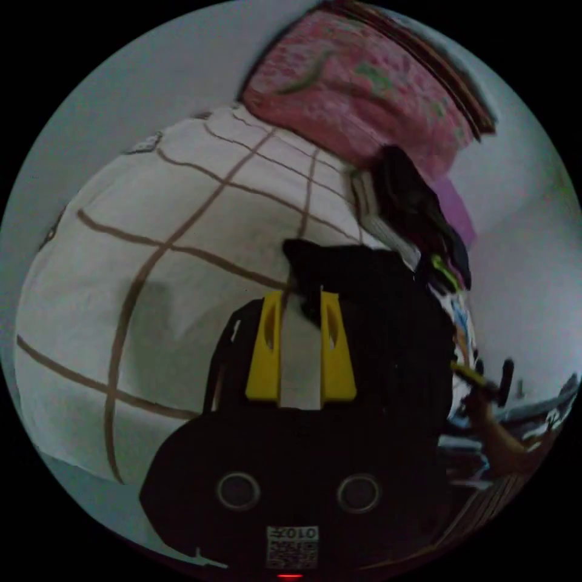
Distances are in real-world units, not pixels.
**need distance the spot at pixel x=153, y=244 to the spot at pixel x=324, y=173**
560 millimetres

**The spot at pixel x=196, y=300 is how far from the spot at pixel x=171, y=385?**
104 millimetres

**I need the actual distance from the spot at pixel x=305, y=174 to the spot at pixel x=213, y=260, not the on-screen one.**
405 millimetres

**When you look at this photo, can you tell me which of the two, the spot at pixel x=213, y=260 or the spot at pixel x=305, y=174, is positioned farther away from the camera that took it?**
the spot at pixel x=305, y=174

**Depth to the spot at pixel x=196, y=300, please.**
187 millimetres

